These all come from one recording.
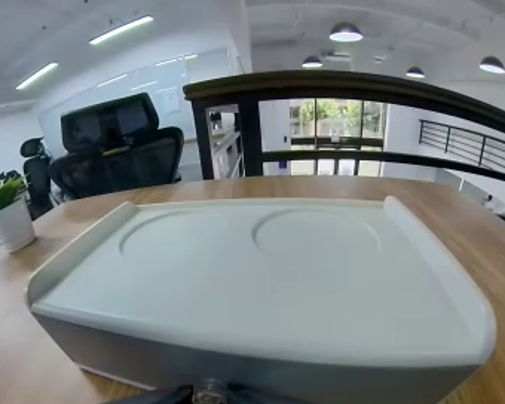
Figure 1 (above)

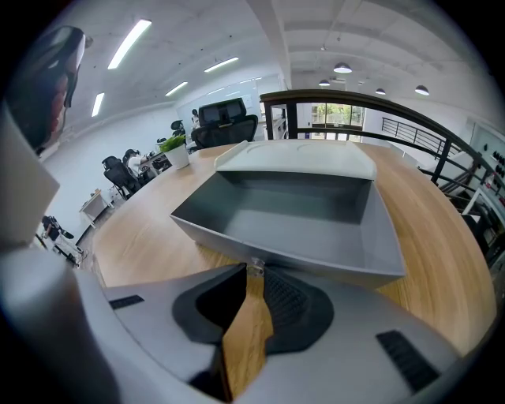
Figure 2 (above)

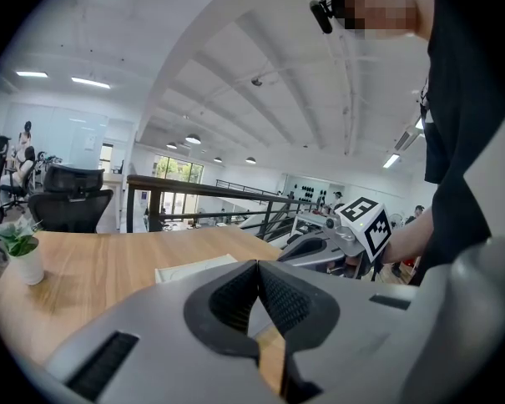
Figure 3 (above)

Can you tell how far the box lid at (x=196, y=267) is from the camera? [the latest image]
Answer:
0.339 meters
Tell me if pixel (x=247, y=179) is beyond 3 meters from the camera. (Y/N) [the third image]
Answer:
Y
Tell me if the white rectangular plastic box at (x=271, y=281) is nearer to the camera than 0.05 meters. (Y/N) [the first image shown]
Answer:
N
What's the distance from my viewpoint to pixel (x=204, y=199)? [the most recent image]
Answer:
5.826 meters
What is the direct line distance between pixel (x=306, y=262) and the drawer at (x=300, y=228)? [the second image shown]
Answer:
0.074 meters
